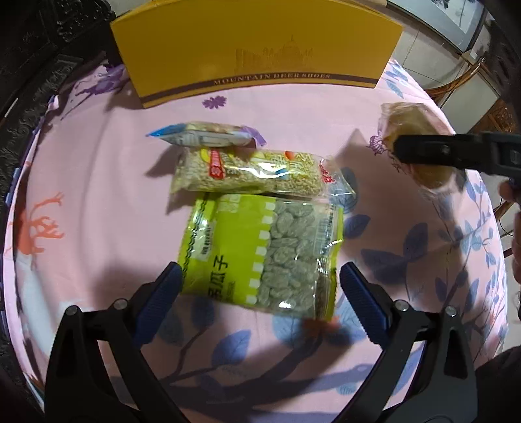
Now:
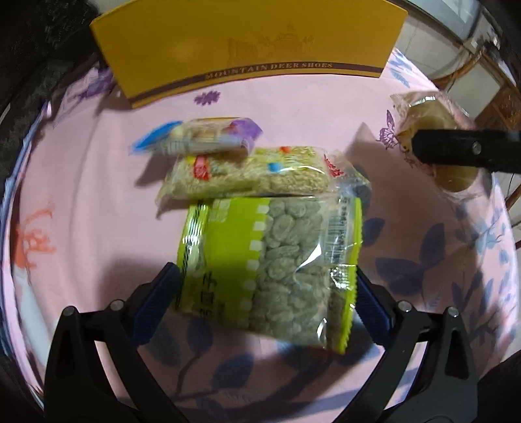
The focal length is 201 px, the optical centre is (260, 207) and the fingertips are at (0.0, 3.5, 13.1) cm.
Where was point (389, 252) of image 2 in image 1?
[374, 244]
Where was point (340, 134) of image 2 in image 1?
[335, 138]
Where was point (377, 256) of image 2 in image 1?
[363, 248]
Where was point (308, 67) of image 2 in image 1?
[307, 77]
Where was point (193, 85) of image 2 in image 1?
[202, 89]
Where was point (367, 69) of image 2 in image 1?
[363, 80]
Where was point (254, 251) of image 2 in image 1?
[262, 239]
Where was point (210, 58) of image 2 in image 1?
[219, 65]
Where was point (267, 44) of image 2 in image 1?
[271, 54]
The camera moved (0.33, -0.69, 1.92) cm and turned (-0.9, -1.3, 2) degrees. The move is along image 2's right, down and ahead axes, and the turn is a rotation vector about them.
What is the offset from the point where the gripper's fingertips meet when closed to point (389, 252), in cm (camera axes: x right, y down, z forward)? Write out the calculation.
Same point in image 1: (374, 244)
Lens distortion: too large to triangulate
Depth by eye ≈ 11.7 cm
Right of the camera ≈ 9.1 cm
Down from the camera ≈ 3.2 cm
From the fingertips = (right, down, depth) - fingertips = (9.1, 3.2, 11.7) - (0.0, 3.5, 13.1) = (9.1, -0.3, -1.4) cm
Between the fingers? no
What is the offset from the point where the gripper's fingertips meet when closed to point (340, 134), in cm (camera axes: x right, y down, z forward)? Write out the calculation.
Same point in image 1: (335, 138)
Lens distortion: too large to triangulate
Depth by eye ≈ 15.5 cm
Right of the camera ≈ 6.9 cm
Down from the camera ≈ -6.2 cm
From the fingertips = (right, down, depth) - fingertips = (6.9, -6.2, 15.5) - (0.0, 3.5, 13.1) = (6.9, -9.7, 2.4) cm
Between the fingers? no
